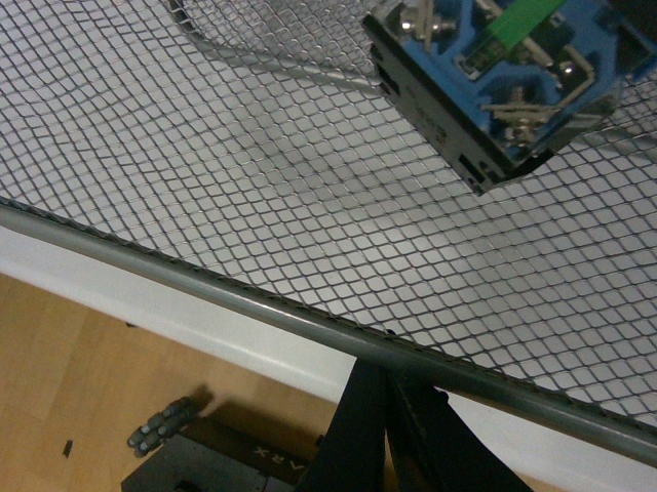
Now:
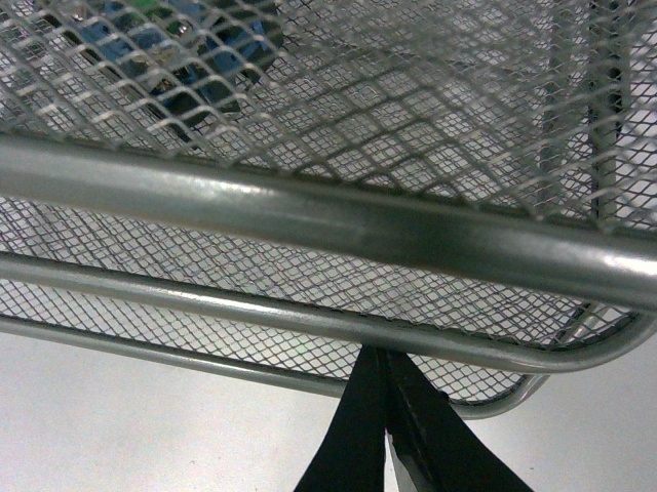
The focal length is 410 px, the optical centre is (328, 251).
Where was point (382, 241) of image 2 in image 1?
moved
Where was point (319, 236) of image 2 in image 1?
moved
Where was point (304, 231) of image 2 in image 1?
moved
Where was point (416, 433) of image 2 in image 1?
on the gripper
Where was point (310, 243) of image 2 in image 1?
moved
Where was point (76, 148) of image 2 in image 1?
moved
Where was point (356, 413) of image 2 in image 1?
on the gripper
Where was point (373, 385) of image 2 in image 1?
on the gripper
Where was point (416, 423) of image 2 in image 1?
on the gripper
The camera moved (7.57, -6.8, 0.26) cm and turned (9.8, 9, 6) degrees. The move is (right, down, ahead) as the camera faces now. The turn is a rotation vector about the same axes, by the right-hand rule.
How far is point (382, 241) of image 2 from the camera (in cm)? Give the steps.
In image 1: it moved, so can't triangulate
Depth by eye: about 7.4 cm
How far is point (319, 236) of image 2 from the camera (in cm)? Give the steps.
In image 1: it moved, so can't triangulate
Depth by eye: about 7.5 cm
